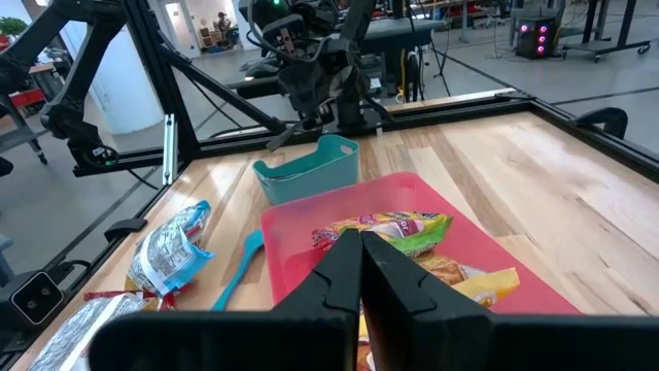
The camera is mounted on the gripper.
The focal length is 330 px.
> what is distance of the point at (614, 53) to the camera
Measure in feet.
The point at (614, 53) sits about 12.7 ft away.
> Estimate the distance from the camera to the point at (137, 98). Measure in feet.
About 11.9 ft from the camera.
> Please give distance of the point at (249, 282) from the point at (368, 94). Measure in feet.
Around 1.5 ft.
> How far from the camera would you say the point at (608, 37) is, in feet?
I'd estimate 12.8 ft.
> Which is the far one, the point at (484, 23) or the point at (233, 280)?
The point at (484, 23) is the farther one.
> Please give distance of the point at (233, 280) from the point at (484, 23). Measure in feet.
That's roughly 21.2 ft.
